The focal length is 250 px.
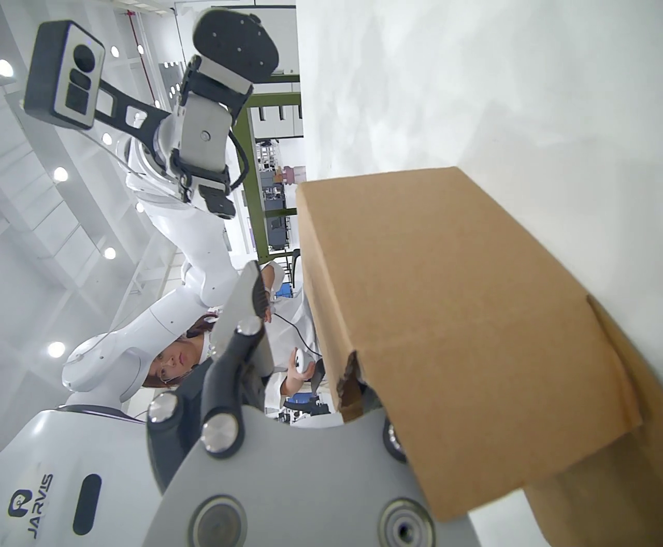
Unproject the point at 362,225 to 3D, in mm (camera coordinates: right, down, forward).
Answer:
(12, -12, 86)

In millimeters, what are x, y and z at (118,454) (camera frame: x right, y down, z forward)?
(-303, 285, 320)

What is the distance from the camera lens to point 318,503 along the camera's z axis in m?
0.045

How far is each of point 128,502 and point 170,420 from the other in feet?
1.389

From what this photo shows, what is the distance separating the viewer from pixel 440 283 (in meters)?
0.069

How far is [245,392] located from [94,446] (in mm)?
455

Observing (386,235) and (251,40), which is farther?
(251,40)

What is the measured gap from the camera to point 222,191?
19.9 centimetres

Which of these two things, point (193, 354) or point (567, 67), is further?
point (193, 354)

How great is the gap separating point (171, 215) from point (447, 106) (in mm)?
395

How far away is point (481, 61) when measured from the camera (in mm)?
92

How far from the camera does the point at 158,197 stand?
13.35 inches

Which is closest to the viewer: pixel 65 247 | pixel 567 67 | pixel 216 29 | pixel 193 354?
pixel 567 67

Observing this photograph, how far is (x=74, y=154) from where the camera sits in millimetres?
3666

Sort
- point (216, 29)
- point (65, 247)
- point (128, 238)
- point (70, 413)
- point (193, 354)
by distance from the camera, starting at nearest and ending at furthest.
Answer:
point (216, 29), point (70, 413), point (193, 354), point (65, 247), point (128, 238)

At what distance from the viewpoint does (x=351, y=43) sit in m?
0.205

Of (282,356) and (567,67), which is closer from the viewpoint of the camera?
(567,67)

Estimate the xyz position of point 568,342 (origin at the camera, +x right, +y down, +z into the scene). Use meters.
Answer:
(0.063, 0.022, 0.059)

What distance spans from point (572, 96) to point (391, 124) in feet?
0.390

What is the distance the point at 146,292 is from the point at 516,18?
20.635 ft

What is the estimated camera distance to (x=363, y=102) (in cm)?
20.7

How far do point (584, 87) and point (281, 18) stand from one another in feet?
5.024

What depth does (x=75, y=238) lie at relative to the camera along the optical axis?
3837 mm
